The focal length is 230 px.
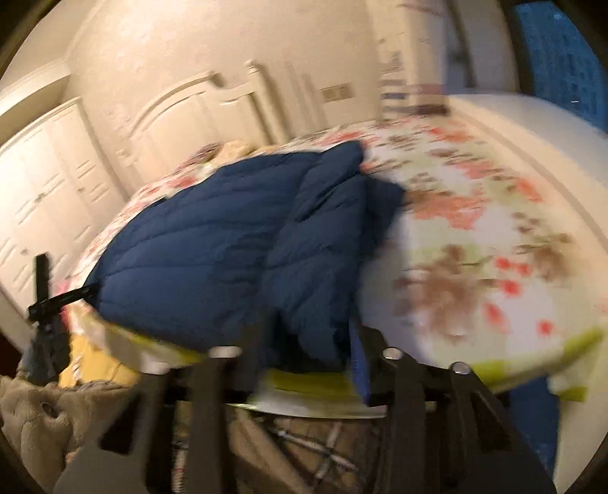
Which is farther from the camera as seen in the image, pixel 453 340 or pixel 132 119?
pixel 132 119

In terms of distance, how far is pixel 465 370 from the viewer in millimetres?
61

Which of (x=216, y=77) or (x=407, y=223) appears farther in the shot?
(x=216, y=77)

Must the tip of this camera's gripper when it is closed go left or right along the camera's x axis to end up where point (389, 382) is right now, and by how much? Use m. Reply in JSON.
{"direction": "right", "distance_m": 0.027}

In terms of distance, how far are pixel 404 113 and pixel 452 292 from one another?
916mm

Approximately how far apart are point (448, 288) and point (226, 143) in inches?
58.13

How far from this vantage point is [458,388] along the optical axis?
5.4 cm

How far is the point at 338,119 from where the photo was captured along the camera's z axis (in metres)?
1.16

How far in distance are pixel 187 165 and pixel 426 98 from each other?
118.4cm

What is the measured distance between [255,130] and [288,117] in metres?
0.21

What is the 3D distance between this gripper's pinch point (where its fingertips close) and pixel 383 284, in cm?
7.5

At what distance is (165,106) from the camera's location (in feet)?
3.82

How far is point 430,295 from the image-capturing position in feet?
0.49

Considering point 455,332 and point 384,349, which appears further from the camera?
point 455,332

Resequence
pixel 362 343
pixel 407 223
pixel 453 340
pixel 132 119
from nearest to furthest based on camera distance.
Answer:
pixel 362 343
pixel 453 340
pixel 407 223
pixel 132 119

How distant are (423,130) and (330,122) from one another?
2.962 ft

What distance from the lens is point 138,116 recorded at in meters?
1.20

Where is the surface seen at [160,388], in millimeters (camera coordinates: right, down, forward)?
(-46, 44, 54)

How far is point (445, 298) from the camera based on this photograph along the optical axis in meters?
0.14

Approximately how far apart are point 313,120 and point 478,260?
1.28 m

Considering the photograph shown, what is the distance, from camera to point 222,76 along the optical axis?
3.442 feet

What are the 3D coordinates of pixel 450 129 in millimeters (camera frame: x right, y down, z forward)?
(309, -258, 380)

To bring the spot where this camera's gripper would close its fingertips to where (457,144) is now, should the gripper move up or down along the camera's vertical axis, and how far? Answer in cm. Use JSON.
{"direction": "up", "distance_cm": 22.8}

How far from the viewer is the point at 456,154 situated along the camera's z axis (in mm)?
293

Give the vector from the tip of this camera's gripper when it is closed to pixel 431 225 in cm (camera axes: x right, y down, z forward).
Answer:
(11.9, -6.1, 7.2)

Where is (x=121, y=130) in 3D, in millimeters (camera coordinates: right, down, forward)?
(-1610, -1058, 1366)

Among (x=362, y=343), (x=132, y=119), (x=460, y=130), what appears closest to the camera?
(x=362, y=343)
